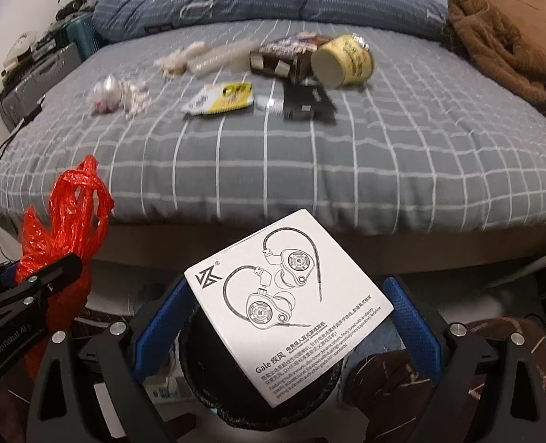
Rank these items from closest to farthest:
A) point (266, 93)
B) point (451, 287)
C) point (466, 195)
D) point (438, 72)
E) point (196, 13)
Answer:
point (466, 195), point (266, 93), point (438, 72), point (451, 287), point (196, 13)

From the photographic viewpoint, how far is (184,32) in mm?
668

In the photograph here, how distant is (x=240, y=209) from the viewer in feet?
0.791

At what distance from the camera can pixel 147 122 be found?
0.893 feet

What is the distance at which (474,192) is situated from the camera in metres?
0.219

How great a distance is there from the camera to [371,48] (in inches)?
18.05

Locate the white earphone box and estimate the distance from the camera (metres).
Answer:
(289, 298), 0.099 metres

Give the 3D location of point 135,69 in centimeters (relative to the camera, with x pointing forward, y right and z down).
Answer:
(43.2, -33.9, -35.7)

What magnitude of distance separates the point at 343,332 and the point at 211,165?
0.655ft

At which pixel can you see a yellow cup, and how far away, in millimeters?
(344,60), 264 millimeters

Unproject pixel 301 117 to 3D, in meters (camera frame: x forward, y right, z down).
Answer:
(0.251, 0.031, -0.115)

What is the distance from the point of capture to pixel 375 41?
0.523 metres

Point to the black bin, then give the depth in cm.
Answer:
[245,409], 32.5 cm

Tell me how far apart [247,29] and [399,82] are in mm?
545

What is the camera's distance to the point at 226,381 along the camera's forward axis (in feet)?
1.334

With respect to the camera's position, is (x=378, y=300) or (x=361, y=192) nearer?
(x=378, y=300)

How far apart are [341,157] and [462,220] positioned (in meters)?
0.172

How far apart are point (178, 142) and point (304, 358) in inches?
9.57

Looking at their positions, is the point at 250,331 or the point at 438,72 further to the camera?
the point at 438,72

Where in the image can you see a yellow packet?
(222, 99)

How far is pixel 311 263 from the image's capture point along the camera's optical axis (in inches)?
4.27
